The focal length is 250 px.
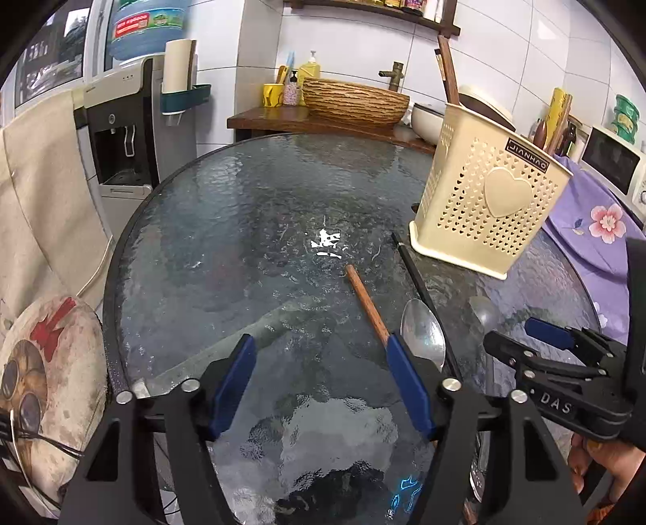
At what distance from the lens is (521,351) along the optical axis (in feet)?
0.385

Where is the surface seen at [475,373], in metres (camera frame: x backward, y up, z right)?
(-0.155, -0.080, 0.120)

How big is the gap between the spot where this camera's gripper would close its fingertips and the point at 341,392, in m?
0.043

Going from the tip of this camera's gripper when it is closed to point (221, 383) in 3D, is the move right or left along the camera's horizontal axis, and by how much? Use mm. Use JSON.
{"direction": "left", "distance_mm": 34}

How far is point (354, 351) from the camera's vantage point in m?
0.162

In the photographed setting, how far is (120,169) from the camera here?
585mm

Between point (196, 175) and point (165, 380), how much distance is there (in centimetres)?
30.4

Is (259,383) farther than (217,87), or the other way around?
(217,87)

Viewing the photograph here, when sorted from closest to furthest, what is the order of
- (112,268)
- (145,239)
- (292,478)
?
(292,478) → (112,268) → (145,239)

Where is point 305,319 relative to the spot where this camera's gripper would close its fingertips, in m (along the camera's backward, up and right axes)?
(-0.045, 0.001, -0.012)

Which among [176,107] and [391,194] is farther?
[176,107]

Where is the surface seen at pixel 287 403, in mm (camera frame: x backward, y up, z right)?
(-131, -78, -21)

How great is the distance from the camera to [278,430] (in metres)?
0.118

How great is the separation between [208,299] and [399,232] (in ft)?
0.696

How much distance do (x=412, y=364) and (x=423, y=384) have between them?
0.040 ft

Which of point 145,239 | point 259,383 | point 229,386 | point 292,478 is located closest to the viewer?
point 229,386

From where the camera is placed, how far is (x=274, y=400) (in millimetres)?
131

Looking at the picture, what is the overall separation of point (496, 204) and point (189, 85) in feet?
2.488

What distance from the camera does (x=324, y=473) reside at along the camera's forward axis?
0.102 m

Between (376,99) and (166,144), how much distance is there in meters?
0.664

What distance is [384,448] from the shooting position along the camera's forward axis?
11.5 centimetres

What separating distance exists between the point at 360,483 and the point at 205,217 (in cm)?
27.5

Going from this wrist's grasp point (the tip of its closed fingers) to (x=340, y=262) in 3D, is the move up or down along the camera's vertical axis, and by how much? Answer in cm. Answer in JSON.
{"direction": "up", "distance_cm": 4.3}

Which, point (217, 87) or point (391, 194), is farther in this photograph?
point (217, 87)

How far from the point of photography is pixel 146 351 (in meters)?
0.134

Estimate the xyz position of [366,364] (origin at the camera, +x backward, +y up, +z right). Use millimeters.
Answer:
(-156, -62, 29)

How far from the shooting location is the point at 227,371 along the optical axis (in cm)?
8.0
